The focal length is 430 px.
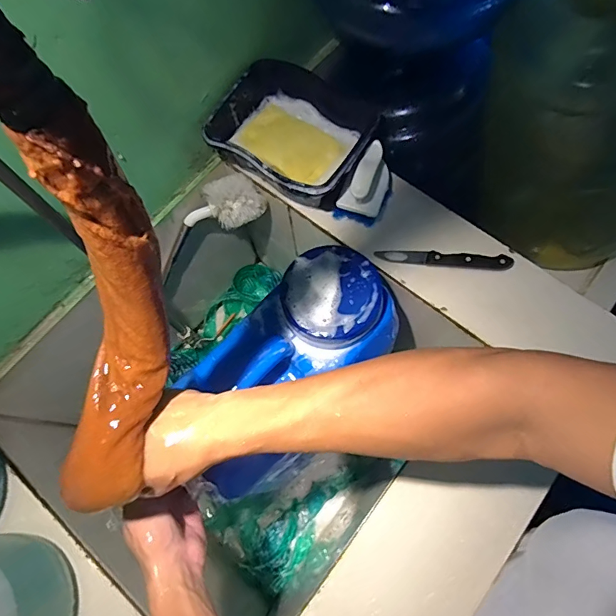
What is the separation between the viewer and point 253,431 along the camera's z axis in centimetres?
31.2

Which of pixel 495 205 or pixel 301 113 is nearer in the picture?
pixel 301 113

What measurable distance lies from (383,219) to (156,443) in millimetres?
428

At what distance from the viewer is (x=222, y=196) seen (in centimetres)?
63.9

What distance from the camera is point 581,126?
0.512 metres

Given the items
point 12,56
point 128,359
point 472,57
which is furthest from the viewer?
point 472,57

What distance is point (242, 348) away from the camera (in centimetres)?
54.8

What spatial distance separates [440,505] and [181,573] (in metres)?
0.289

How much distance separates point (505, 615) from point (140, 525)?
12.30 inches

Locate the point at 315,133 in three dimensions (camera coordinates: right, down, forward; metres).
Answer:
(0.011, -0.246, 0.610)

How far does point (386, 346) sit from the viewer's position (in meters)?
0.545

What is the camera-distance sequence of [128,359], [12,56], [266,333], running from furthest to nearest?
[266,333] → [128,359] → [12,56]

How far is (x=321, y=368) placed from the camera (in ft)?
1.675

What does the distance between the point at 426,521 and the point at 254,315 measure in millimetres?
319

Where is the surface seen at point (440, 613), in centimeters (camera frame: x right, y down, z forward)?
(14.4, 33.0, 46.7)

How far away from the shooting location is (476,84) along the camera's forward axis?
61.8 centimetres

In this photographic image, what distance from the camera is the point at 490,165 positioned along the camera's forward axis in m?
0.690

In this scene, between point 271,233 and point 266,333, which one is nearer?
point 266,333

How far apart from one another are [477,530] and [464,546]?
0.074 feet

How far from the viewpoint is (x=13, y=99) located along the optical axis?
151 millimetres

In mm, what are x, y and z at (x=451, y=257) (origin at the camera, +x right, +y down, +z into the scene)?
(193, -68, 579)

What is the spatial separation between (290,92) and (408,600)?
0.670m

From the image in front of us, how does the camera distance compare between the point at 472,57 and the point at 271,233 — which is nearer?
the point at 472,57
